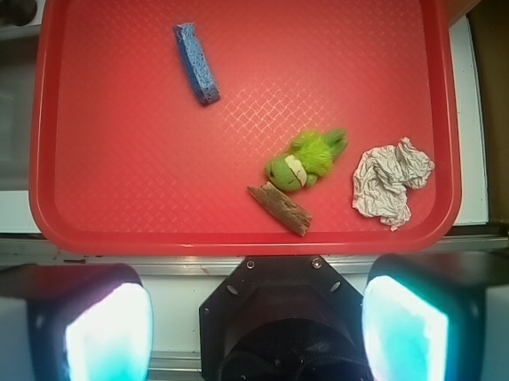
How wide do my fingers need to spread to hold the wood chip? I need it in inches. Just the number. 0.9
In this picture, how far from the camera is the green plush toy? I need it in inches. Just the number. 9.8
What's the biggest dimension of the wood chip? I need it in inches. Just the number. 2.4
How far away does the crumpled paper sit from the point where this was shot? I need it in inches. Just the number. 10.5
